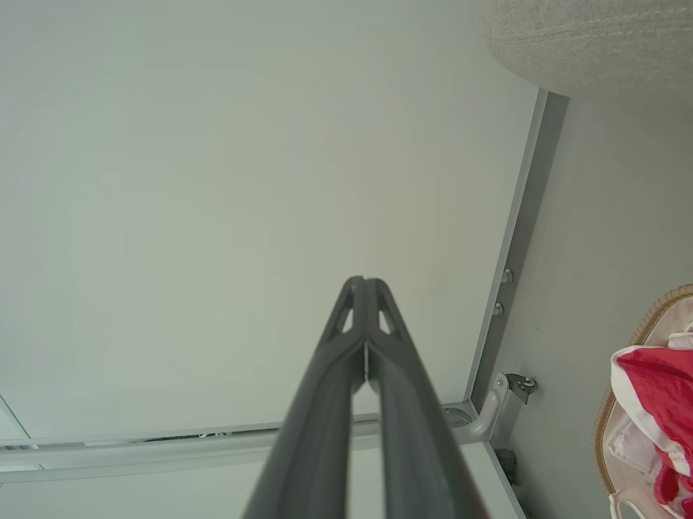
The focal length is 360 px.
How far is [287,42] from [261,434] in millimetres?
915

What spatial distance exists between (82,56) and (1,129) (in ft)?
0.621

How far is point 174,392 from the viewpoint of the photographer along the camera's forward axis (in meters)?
0.901

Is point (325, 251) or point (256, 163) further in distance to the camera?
point (325, 251)

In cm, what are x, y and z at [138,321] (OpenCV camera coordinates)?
(-46.5, 13.9, 78.9)

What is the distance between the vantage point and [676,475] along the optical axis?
37.0 centimetres

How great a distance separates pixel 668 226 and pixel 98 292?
102.2 cm

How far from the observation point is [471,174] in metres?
0.697

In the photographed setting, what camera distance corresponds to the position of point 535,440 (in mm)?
795

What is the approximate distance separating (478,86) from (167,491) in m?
1.098

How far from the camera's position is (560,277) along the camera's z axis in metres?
0.719

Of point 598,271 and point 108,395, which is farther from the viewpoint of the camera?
point 108,395

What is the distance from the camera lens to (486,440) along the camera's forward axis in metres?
0.893

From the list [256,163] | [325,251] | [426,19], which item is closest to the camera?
[426,19]

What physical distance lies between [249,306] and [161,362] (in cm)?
27.9

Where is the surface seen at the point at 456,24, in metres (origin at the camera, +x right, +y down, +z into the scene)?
(0.176, -0.375, 0.578)

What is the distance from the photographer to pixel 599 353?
24.11 inches

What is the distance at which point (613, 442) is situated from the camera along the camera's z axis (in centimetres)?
40.5

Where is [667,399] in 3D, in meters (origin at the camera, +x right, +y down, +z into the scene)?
(0.307, 0.133, 0.310)

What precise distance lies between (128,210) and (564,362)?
0.911 meters

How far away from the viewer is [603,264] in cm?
60.6

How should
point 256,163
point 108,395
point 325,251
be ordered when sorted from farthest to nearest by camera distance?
point 108,395 > point 325,251 > point 256,163
